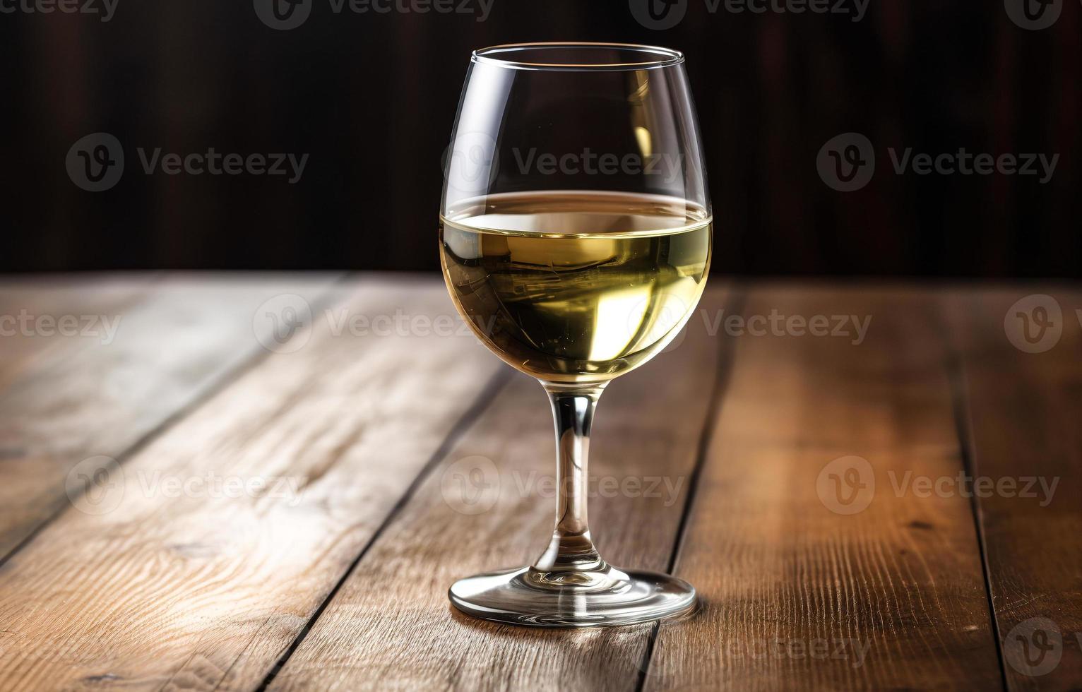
Question: Tell me how far into the scene the glass stem sits, measured from the camera. Answer in cm.
Answer: 62.6

Question: What's the spatial distance between the golden liquid seen at (575, 278) and the wine glass seen at (573, 272) in cm?
Answer: 0.2

Question: Give me the range from the camera to the glass rim. Answer in cm.
Answer: 61.3

